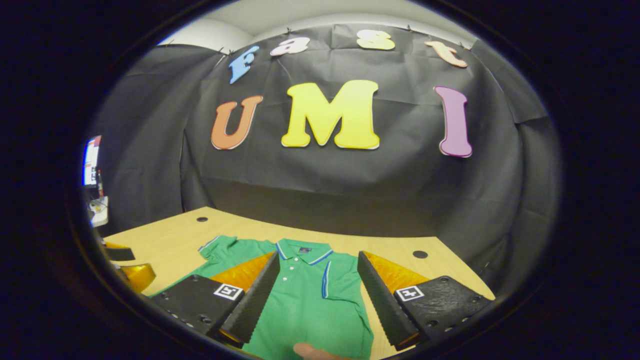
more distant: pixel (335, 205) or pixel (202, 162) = pixel (202, 162)
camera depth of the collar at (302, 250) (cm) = 44.3
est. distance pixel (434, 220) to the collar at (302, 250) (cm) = 49.7
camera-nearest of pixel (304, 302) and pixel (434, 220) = pixel (304, 302)
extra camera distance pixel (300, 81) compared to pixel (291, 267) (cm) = 19.3
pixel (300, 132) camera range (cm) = 54.1
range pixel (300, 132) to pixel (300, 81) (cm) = 28.9
